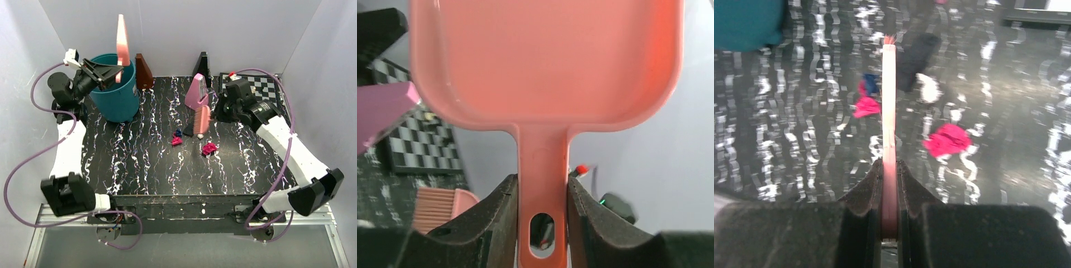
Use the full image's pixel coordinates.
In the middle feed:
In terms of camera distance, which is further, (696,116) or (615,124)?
(696,116)

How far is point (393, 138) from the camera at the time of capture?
2.112 feet

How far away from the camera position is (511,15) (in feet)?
0.518

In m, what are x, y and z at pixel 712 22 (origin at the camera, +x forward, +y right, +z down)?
(0.890, 0.592, -0.373)

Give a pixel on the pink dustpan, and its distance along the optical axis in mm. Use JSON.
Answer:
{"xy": [544, 56], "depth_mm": 156}

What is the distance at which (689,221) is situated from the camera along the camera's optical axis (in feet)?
2.810

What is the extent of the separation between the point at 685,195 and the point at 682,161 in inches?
4.53

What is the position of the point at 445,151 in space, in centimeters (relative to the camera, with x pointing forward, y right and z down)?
(85.6, -28.1, 5.7)

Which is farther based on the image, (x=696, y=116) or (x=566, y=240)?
(x=696, y=116)

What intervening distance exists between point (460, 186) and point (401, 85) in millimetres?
516

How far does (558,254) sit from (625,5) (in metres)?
0.136

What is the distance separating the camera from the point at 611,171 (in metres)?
0.902

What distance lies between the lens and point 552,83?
15.5 cm

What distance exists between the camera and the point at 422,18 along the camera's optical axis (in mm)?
148

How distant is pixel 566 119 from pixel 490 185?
873mm

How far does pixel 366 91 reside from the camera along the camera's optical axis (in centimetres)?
47.1

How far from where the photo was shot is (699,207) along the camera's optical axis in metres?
0.857

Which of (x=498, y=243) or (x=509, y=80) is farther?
(x=509, y=80)
